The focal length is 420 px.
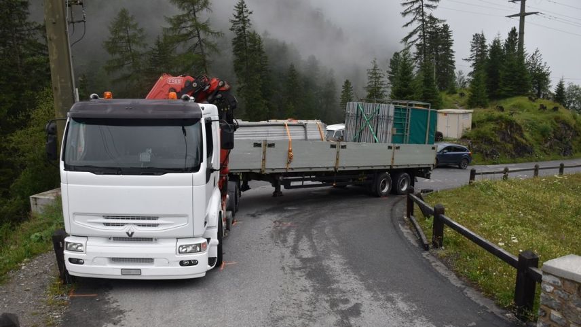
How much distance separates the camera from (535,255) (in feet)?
17.4

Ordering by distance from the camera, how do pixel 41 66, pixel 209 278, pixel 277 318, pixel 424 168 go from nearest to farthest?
pixel 277 318 → pixel 209 278 → pixel 424 168 → pixel 41 66

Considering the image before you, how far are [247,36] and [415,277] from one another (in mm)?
48432

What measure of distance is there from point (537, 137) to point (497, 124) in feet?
21.4

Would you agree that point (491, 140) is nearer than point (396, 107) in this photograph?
No

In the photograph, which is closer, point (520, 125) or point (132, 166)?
point (132, 166)

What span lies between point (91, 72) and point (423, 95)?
61.9 meters

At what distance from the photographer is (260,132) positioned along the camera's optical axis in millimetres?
12242

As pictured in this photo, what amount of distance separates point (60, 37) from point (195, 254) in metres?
7.13

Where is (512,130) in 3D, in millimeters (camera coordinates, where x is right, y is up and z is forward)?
(20273, 2971, 38344)

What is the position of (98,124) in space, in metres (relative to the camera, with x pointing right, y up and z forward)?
(-2.74, 0.56, 6.00)

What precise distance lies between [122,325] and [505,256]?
16.8ft

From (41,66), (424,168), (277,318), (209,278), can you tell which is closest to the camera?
(277,318)

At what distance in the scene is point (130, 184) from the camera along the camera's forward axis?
5711 millimetres

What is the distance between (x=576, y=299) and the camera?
430 cm

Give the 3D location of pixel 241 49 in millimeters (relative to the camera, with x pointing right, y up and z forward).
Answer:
(-5919, 13908, 51281)

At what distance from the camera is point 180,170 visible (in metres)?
5.91

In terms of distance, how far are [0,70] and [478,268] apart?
38.7 m

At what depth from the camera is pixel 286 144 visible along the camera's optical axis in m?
11.9

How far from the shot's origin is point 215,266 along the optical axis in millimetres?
7238

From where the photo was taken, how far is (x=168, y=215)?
19.0ft

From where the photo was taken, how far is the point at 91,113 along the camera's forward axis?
5.92 meters

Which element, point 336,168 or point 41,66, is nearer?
point 336,168
